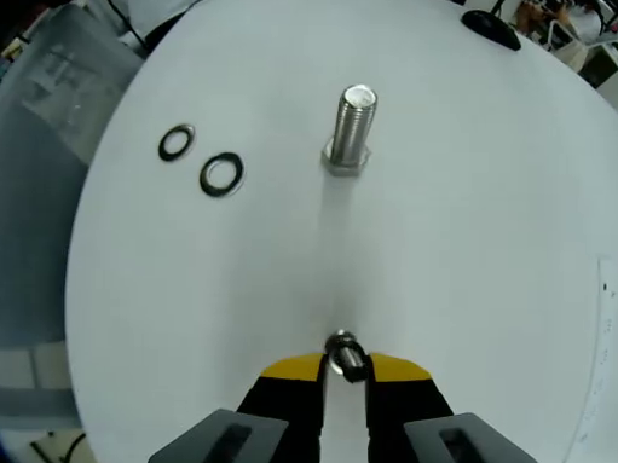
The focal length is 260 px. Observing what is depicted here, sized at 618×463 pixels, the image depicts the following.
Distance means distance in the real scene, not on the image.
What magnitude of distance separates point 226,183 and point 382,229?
0.363 feet

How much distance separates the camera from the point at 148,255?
16.1 cm

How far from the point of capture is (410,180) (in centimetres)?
17.0

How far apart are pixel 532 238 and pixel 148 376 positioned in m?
0.33

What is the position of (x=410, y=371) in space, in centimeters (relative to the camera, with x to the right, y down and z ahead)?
(3.8, 5.4, 8.2)

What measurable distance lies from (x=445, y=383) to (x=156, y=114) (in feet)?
1.07

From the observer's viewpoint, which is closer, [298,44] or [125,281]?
[125,281]

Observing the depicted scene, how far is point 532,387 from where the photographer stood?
125 millimetres

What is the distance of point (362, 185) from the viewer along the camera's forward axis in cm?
16.9

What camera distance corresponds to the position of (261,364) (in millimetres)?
143

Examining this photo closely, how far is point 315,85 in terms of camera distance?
193 millimetres

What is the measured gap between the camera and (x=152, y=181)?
0.17m

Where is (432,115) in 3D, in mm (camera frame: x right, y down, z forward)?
(102, -101, 185)

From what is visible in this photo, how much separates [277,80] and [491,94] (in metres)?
0.22

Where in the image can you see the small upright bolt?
(342, 347)

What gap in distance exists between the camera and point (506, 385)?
129 mm

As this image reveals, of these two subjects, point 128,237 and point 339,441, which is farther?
point 128,237

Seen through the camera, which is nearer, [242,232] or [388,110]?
[242,232]
